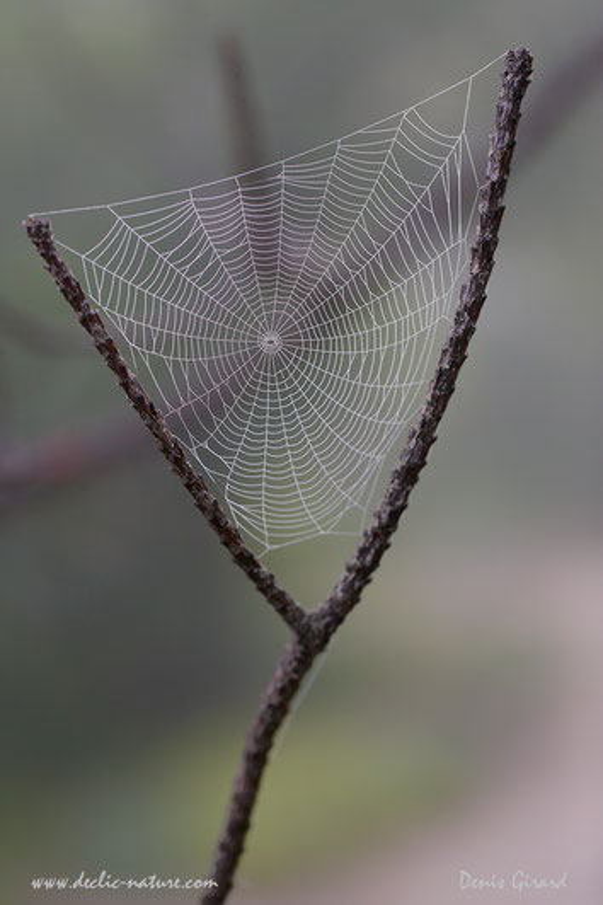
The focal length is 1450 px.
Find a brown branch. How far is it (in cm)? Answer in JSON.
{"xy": [389, 507], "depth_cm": 28.8}
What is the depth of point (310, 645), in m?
0.304
